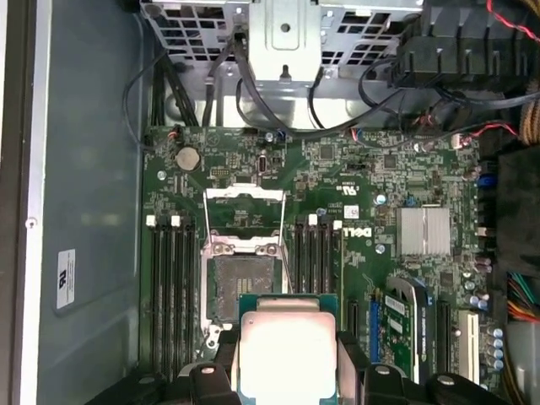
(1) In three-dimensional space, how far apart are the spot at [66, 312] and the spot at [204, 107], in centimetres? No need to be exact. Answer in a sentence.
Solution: The real-world distance between the spot at [66, 312] and the spot at [204, 107] is approximately 21 centimetres.
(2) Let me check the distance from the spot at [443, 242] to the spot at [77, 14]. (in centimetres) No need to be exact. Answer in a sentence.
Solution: The spot at [443, 242] and the spot at [77, 14] sit about 31 centimetres from each other.
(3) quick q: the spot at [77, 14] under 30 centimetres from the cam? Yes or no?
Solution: yes
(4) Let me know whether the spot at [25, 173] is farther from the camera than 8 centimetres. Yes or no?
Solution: yes
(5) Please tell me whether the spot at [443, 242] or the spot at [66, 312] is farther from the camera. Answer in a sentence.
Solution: Between the spot at [443, 242] and the spot at [66, 312], the greater distance from the camera belongs to the spot at [443, 242].
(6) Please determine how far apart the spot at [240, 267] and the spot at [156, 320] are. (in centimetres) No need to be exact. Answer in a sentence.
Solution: The spot at [240, 267] and the spot at [156, 320] are 8 centimetres apart.
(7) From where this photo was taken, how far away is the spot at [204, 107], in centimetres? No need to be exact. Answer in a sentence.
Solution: From the lens, the spot at [204, 107] is about 31 centimetres away.
